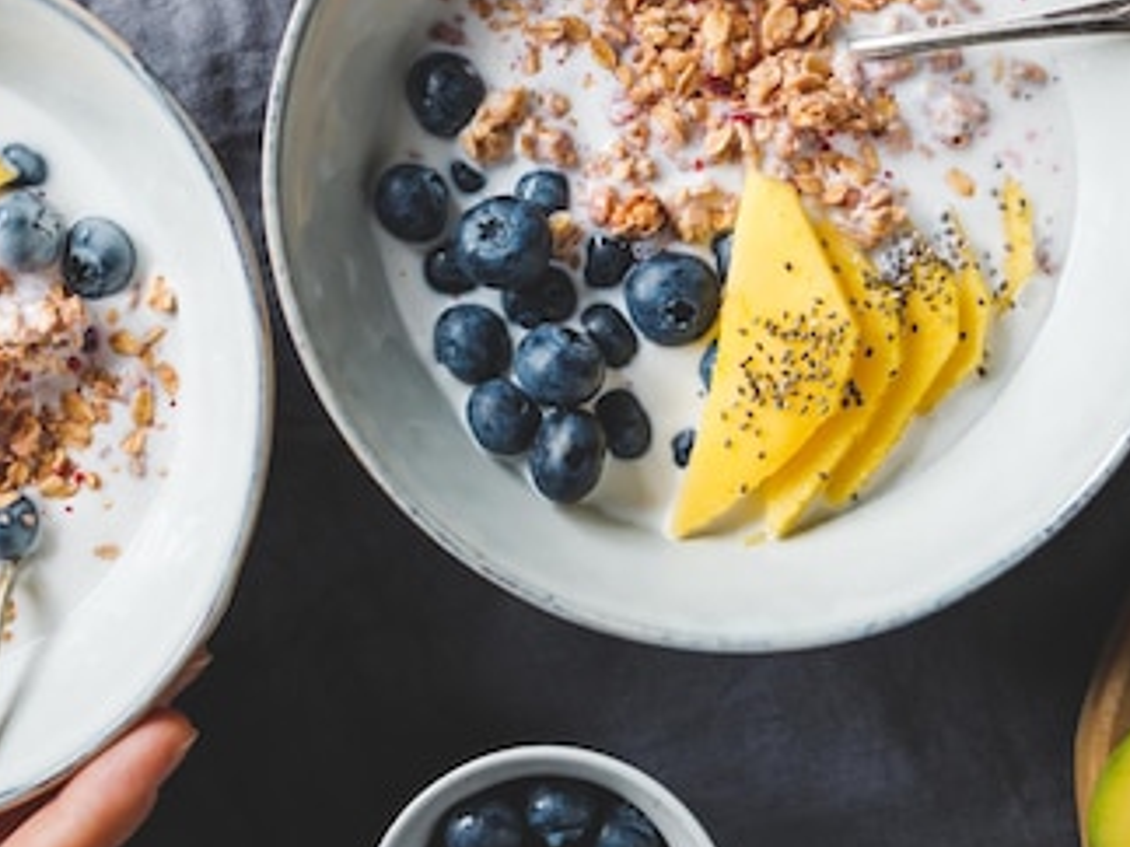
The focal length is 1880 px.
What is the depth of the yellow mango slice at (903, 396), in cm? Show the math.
Edge pixels: (936, 257), (842, 506)
Actual size ≈ 5.0 cm
Size in pixels = √((936 − 842)² + (506 − 257)²) = 266 px
Distance = focal length × actual size / size in pixels = 1880 × 5.0 / 266 = 35.3 cm
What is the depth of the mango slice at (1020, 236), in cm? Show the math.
Edge pixels: (1016, 180), (1012, 305)
Actual size ≈ 2.4 cm
Size in pixels = √((1016 − 1012)² + (305 − 180)²) = 125 px
Distance = focal length × actual size / size in pixels = 1880 × 2.4 / 125 = 36.1 cm
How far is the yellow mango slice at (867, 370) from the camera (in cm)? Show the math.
Edge pixels: (835, 227), (774, 540)
Actual size ≈ 5.9 cm
Size in pixels = √((835 − 774)² + (540 − 227)²) = 319 px
Distance = focal length × actual size / size in pixels = 1880 × 5.9 / 319 = 34.8 cm
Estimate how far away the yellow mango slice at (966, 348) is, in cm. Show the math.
Edge pixels: (966, 251), (929, 415)
Actual size ≈ 3.2 cm
Size in pixels = √((966 − 929)² + (415 − 251)²) = 168 px
Distance = focal length × actual size / size in pixels = 1880 × 3.2 / 168 = 35.8 cm
